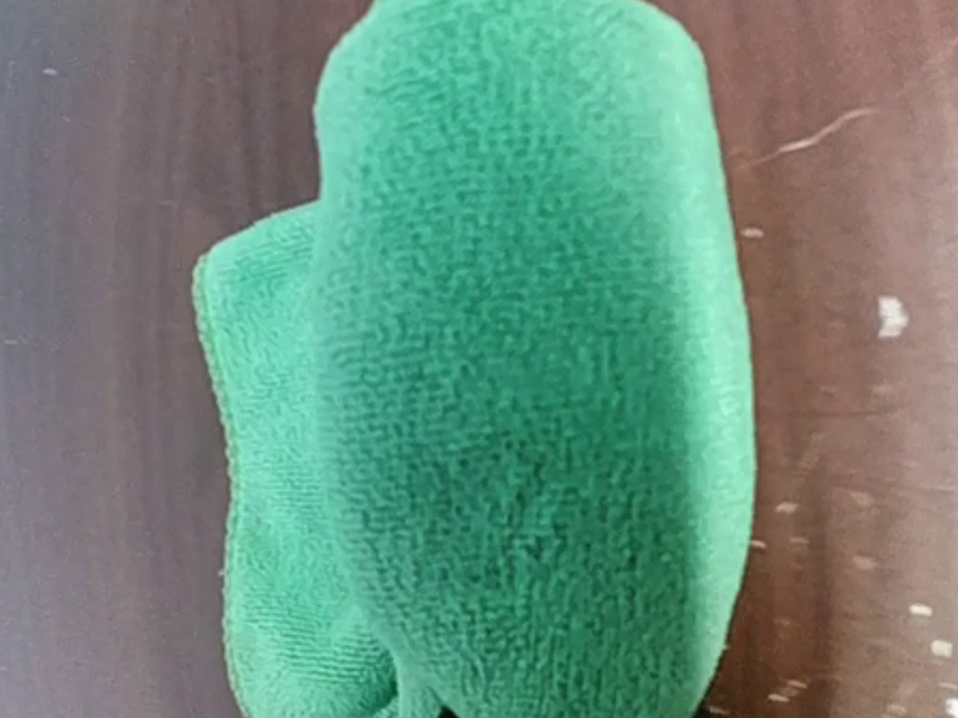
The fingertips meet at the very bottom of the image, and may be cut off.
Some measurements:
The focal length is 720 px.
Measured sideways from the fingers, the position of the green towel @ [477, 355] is 1.0 centimeters left.
